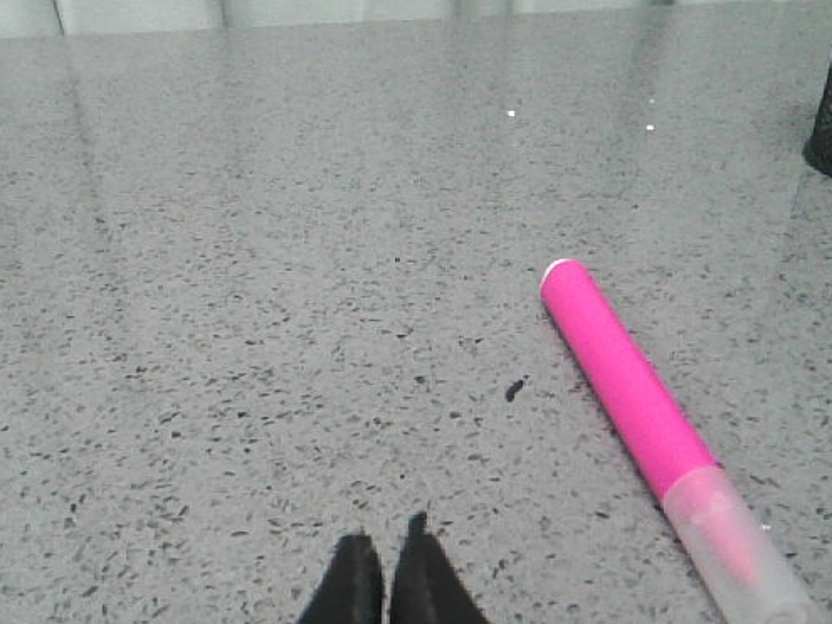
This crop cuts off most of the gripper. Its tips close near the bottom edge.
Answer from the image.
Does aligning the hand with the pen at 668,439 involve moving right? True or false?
True.
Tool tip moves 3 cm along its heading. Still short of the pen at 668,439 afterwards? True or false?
True.
